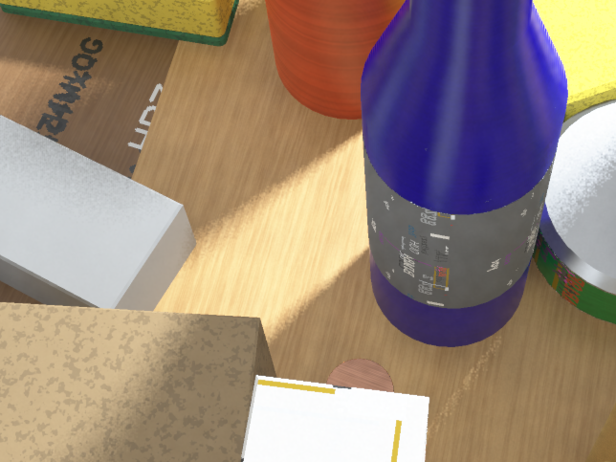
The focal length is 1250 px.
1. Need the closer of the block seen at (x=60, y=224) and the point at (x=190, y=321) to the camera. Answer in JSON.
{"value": "point at (x=190, y=321)"}
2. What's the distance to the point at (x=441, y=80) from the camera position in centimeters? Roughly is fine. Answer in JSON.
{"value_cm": 33}
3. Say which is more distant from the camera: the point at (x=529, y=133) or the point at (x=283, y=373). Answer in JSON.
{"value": "point at (x=283, y=373)"}
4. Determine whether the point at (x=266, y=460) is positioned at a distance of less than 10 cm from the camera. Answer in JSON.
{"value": false}
